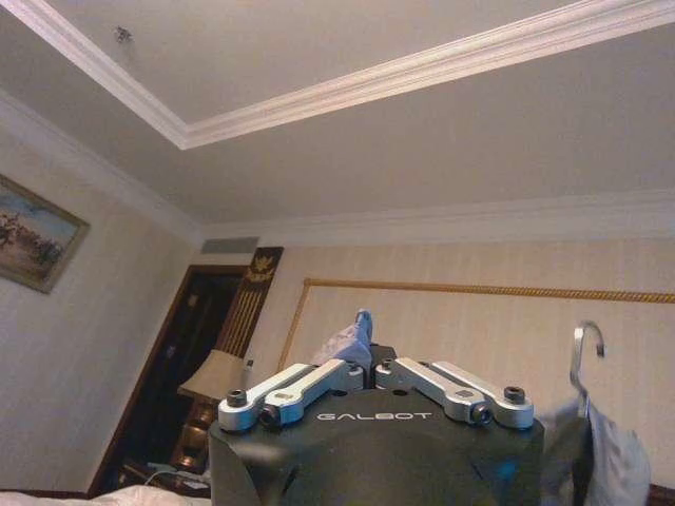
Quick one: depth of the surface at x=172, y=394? 3565 millimeters
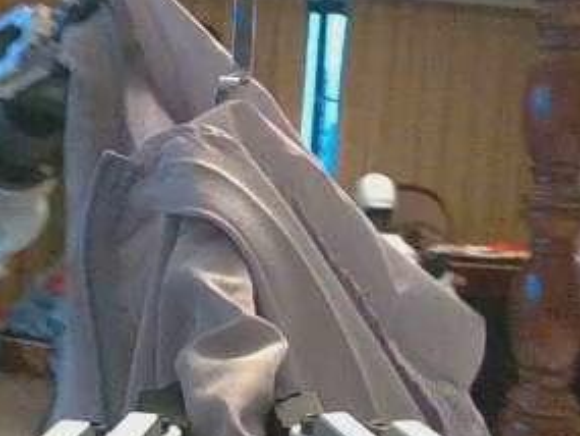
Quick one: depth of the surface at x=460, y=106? 5214 millimeters
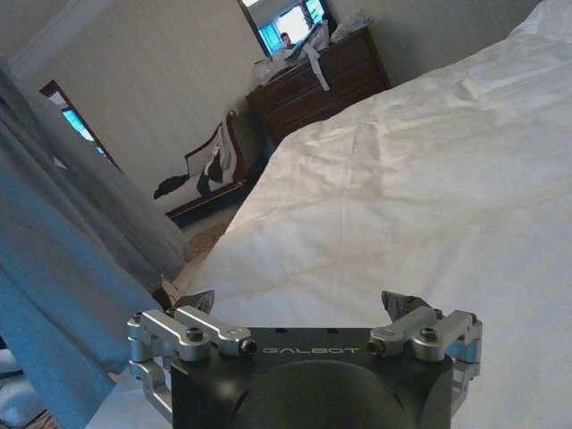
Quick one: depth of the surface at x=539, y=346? 327 millimeters
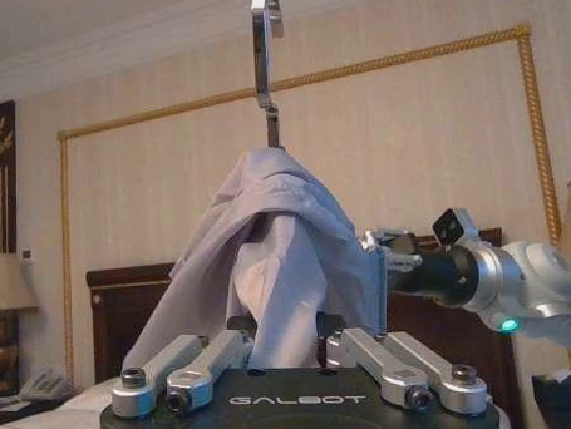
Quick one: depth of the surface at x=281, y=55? 2350 millimeters
